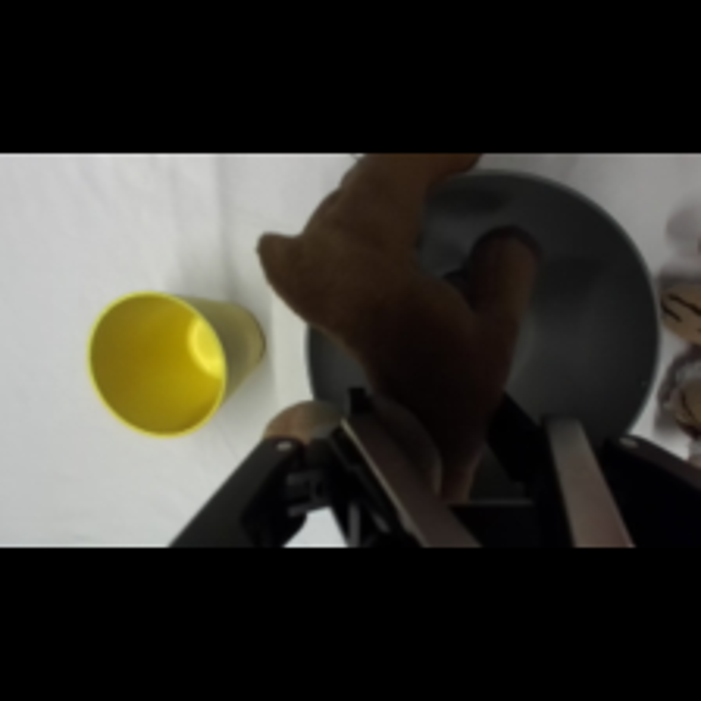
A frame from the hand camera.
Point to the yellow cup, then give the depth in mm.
(158, 364), 247 mm
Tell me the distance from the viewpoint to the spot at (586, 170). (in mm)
about 226 mm
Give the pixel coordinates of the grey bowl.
(602, 298)
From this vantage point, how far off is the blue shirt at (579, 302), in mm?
no blue shirt visible
